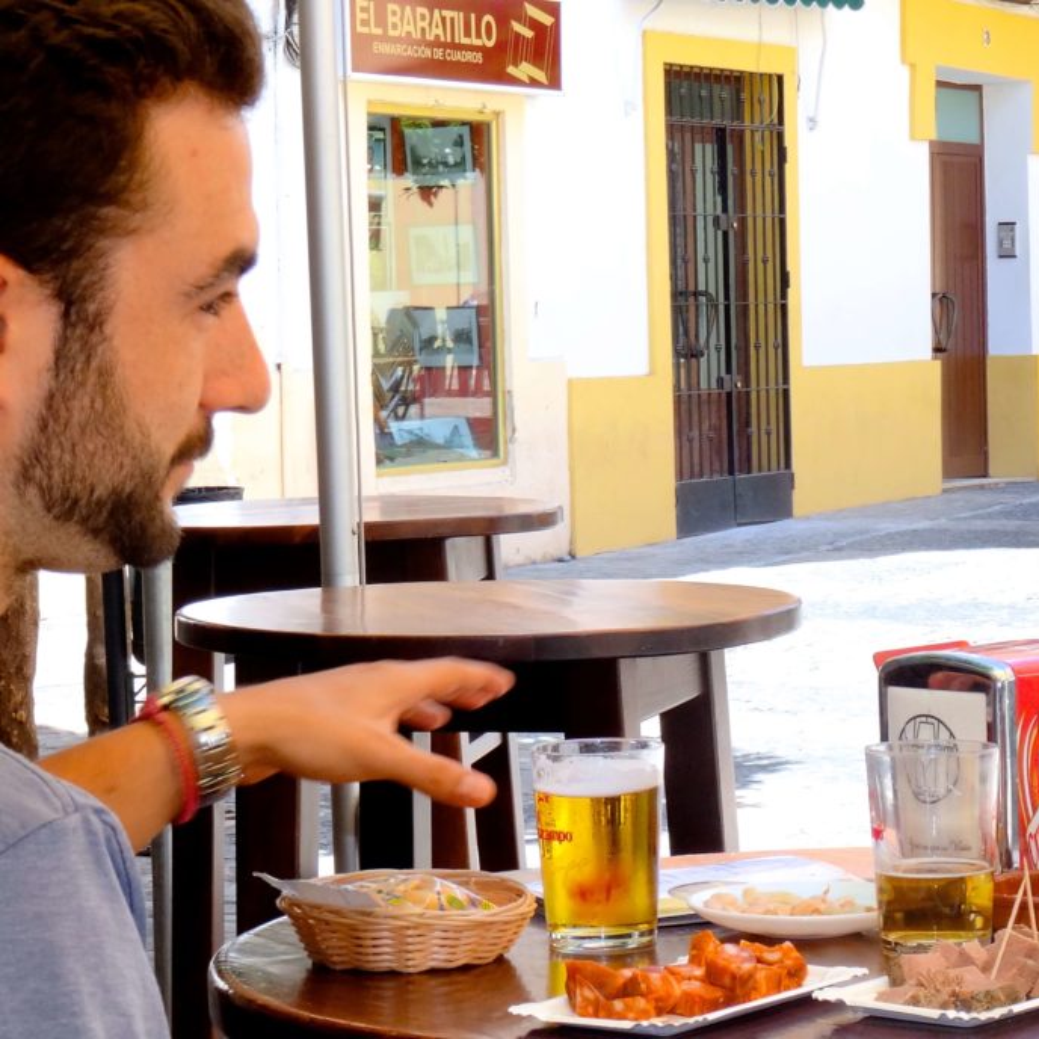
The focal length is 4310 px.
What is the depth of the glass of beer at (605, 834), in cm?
253.4
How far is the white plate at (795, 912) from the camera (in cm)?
255.9
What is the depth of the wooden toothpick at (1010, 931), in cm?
240.0
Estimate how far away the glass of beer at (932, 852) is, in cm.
246.0
